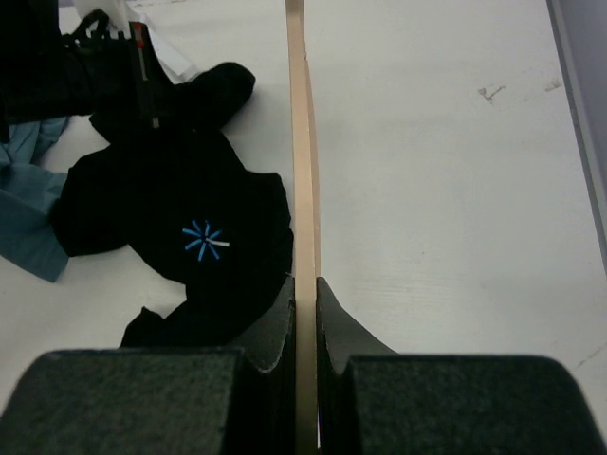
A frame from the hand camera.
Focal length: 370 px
Question: What's the z-distance of the spot at (574,269) from the camera?
Answer: Roughly 404 millimeters from the viewpoint.

Question: Check whether the distance from the camera to the spot at (369,56) is below 200 millimeters.
Answer: No

Question: Say the depth of the spot at (514,135).
Answer: Depth: 473 millimeters.

Question: Kindly provide the distance between the spot at (514,135) and the spot at (586,269).
Answer: About 185 millimeters.

Question: Of the two, the spot at (586,269) and the spot at (413,135), which one is farther back?
Answer: The spot at (413,135) lies farther out.

Question: The spot at (359,186) is how far from the camera?
Answer: It's roughly 479 millimeters from the lens.

